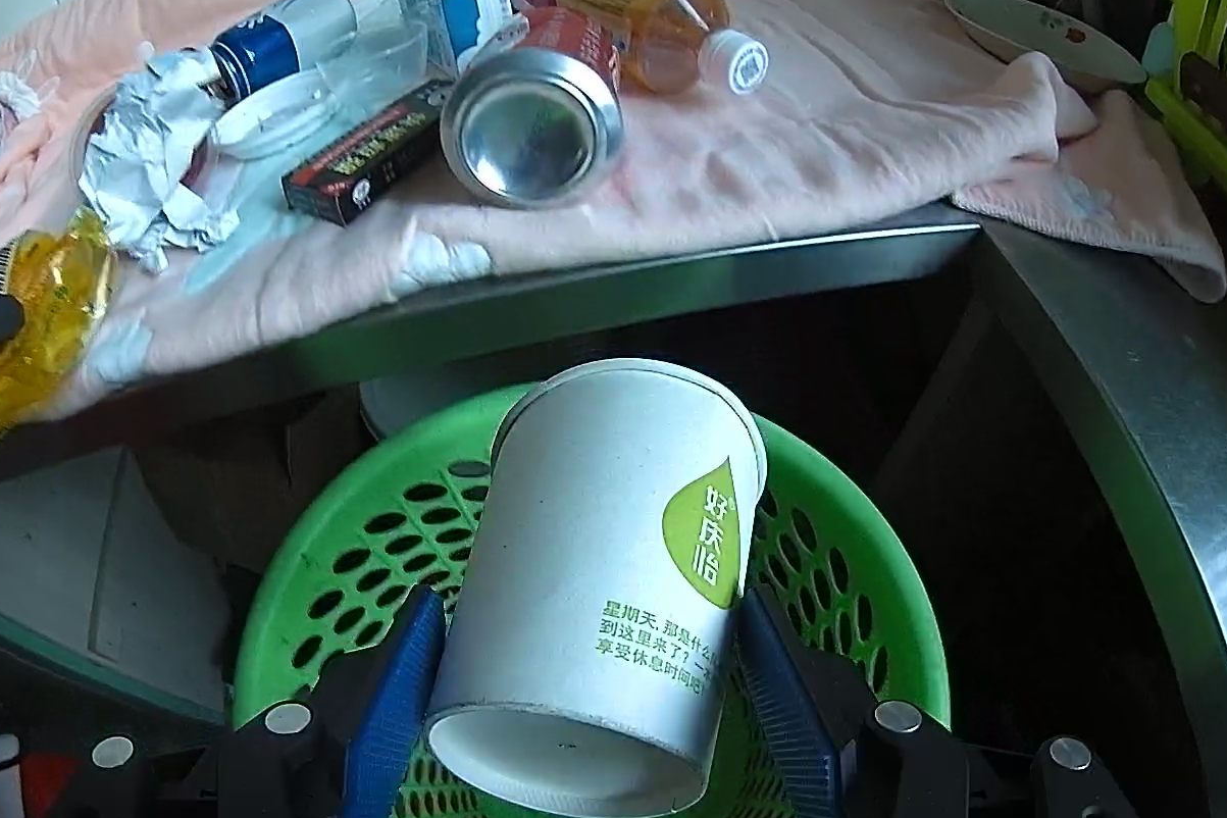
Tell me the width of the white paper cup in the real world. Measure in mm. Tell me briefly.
Somewhere near 48 millimetres.
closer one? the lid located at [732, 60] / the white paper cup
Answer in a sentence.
Pretty sure it's the white paper cup.
